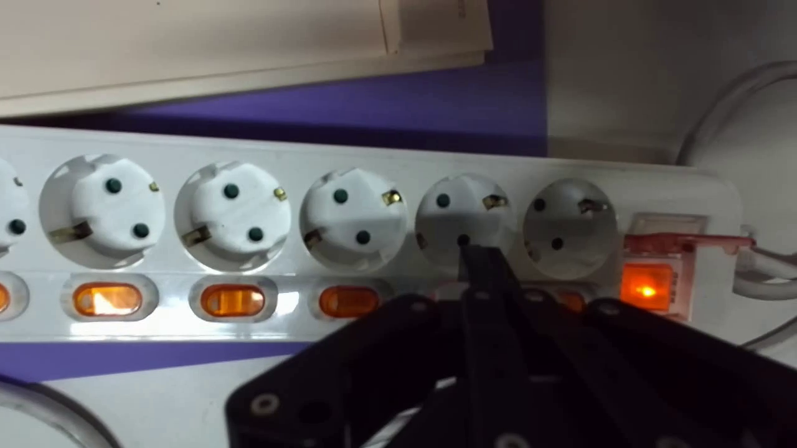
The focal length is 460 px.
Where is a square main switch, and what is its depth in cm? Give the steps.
Location: (647, 288)
Endpoints: (620, 283), (674, 289)
Apparent size = √((674 − 620)² + (289 − 283)²) = 54 px
Actual size ≈ 2.3 cm
Depth = focal length × actual size / apparent size = 460 × 2.3 / 54 = 19.6 cm
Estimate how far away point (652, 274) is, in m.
0.190
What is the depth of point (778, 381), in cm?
9.4
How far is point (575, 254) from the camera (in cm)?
19.3
